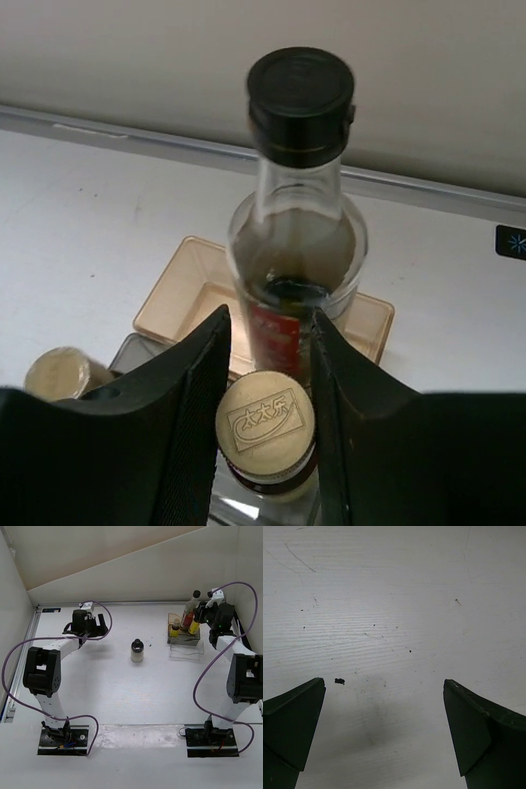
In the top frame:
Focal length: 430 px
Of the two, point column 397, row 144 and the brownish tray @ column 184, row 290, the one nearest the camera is the brownish tray @ column 184, row 290.
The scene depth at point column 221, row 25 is 37 centimetres.
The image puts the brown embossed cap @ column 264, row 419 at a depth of 11 centimetres.
